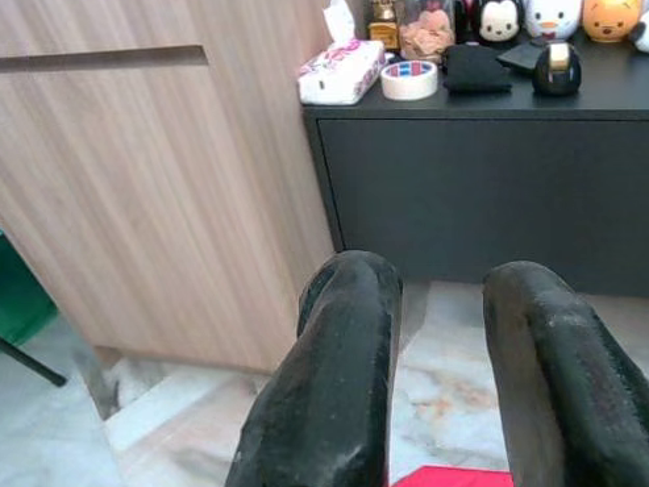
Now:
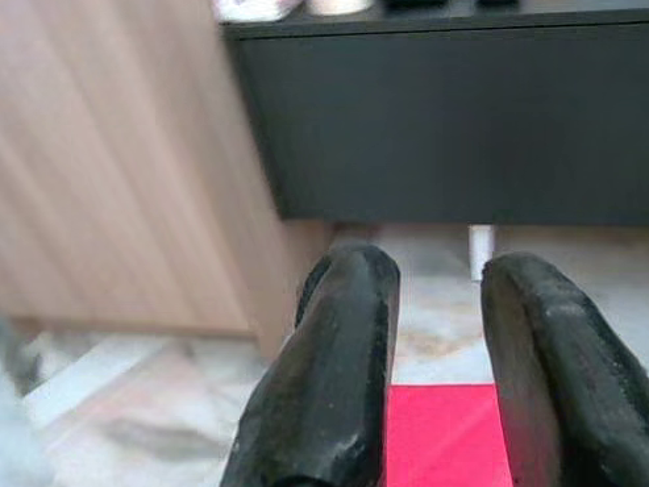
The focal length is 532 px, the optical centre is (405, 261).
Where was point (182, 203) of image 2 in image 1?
[259, 262]
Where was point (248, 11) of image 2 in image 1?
[327, 95]
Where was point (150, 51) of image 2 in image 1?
[244, 138]
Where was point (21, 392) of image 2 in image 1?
[103, 416]
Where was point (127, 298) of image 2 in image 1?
[201, 338]
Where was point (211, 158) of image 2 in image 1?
[287, 223]
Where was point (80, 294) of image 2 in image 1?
[161, 332]
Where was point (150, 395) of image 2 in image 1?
[216, 428]
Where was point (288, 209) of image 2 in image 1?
hidden
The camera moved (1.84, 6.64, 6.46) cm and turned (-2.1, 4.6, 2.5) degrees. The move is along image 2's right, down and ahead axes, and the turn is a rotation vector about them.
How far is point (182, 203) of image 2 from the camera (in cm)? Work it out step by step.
In image 1: (259, 262)
Lens distortion: small
With the camera's turn undone = (259, 262) rotated by (2.1, -4.6, -2.5) degrees = (212, 250)
Shift in y = 250 - 203 = 47 px
Pixels from centre = 250 - 261 = -11 px
Depth = (focal length * move down - pixels from centre * move ahead) / shift = (532 * 6.64 - (-11) * 6.46) / 47 = (3532.48 - (-71.06)) / 47 = 3603.54 / 47 = 76.7 cm
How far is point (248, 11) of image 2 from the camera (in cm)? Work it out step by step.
In image 1: (327, 95)
Lens distortion: small
With the camera's turn undone = (327, 95) rotated by (2.1, -4.6, -2.5) degrees = (274, 75)
Shift in y = 75 - 11 = 64 px
Pixels from centre = 75 - 261 = -186 px
Depth = (focal length * move down - pixels from centre * move ahead) / shift = (532 * 6.64 - (-186) * 6.46) / 64 = (3532.48 - (-1201.56)) / 64 = 4734.04 / 64 = 74.0 cm
